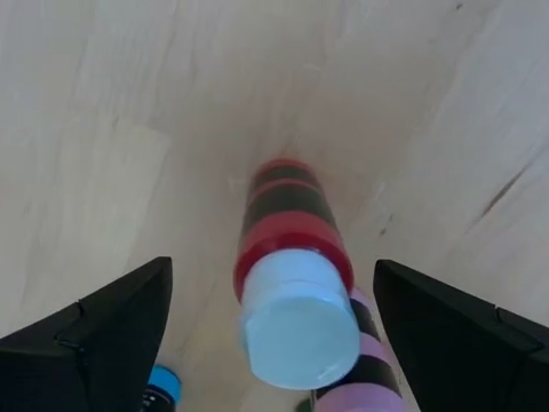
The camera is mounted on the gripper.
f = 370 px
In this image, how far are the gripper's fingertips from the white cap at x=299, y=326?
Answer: Distance is 3 centimetres.
